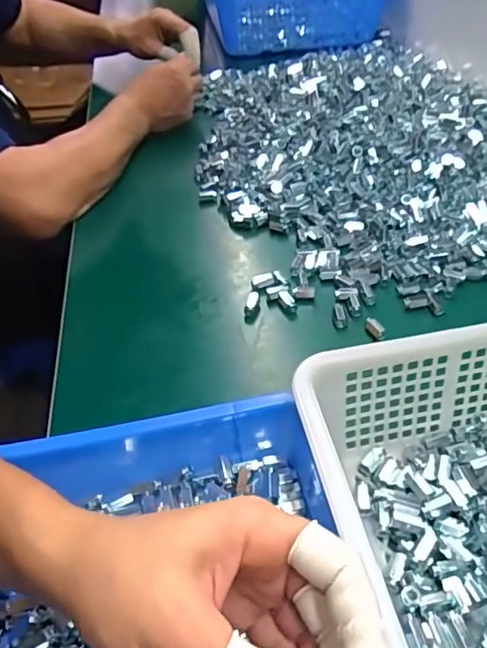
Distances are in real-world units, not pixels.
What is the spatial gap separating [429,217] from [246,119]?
0.311 meters

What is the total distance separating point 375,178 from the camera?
658 mm

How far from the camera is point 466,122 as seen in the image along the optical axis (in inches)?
26.78

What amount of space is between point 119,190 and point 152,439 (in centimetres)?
43.1

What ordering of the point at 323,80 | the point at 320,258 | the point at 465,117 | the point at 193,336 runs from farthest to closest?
the point at 323,80 → the point at 465,117 → the point at 320,258 → the point at 193,336

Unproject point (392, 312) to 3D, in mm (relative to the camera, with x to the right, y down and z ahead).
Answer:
(141, -10, 513)

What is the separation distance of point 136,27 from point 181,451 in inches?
29.85

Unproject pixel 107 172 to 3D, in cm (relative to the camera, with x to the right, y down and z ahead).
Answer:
(-16.7, -18.5, 68.2)

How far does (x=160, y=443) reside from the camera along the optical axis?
14.00 inches

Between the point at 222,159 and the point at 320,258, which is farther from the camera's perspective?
the point at 222,159

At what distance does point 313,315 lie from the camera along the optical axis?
20.20 inches

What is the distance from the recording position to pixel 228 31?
1043mm

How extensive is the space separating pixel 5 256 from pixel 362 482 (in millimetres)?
644

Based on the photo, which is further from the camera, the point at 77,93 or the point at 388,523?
the point at 77,93

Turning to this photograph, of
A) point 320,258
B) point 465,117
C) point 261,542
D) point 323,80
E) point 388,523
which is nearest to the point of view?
point 261,542

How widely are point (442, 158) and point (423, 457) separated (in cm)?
40.8

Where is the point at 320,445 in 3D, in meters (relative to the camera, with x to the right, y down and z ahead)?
(0.051, 0.081, 0.358)

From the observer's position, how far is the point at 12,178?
1.864ft

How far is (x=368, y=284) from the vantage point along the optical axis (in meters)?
0.533

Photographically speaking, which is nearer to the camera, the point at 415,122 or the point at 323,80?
the point at 415,122

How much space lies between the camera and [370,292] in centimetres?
52.7

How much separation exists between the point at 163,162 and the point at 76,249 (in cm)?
20.6

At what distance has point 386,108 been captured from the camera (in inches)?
29.01
